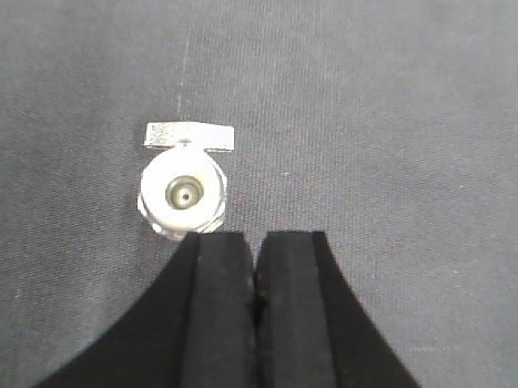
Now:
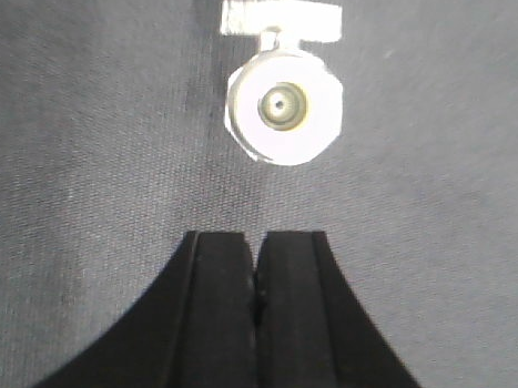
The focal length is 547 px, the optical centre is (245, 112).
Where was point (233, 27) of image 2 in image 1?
[154, 141]
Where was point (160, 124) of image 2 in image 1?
[100, 232]
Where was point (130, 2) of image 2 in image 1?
[84, 136]
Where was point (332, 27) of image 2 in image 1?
[228, 142]
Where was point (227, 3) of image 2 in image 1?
[151, 126]
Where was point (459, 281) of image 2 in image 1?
hidden
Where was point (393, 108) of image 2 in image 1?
[293, 217]
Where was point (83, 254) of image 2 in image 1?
[22, 350]
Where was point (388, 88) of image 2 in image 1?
[288, 201]
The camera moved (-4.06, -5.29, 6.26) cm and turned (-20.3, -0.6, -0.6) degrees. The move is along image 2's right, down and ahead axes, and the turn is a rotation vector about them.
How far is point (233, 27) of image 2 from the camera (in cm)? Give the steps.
Match in image 1: (154, 141)
Lens distortion: small
Without the rotation = (154, 141) rotated by (20.3, 0.6, 0.6) degrees = (157, -59)
Disparity in y = -59 - 27 = -86 px
Pixels from centre = -59 - 112 = -171 px
Depth = (focal length * move down - pixels from centre * move ahead) / disparity = (547 * (-5.29) - (-171) * 6.26) / (-86) = (-2893.63 - (-1070.46)) / (-86) = -1823.17 / (-86) = 21.2 cm
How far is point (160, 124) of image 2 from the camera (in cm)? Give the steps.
Match in image 1: (100, 232)
Lens distortion: small
Without the rotation = (100, 232) rotated by (20.3, 0.6, 0.6) degrees = (108, 34)
Disparity in y = 34 - 124 = -90 px
Pixels from centre = 34 - 112 = -78 px
Depth = (focal length * move down - pixels from centre * move ahead) / disparity = (547 * (-5.29) - (-78) * 6.26) / (-90) = (-2893.63 - (-488.28)) / (-90) = -2405.35 / (-90) = 26.7 cm
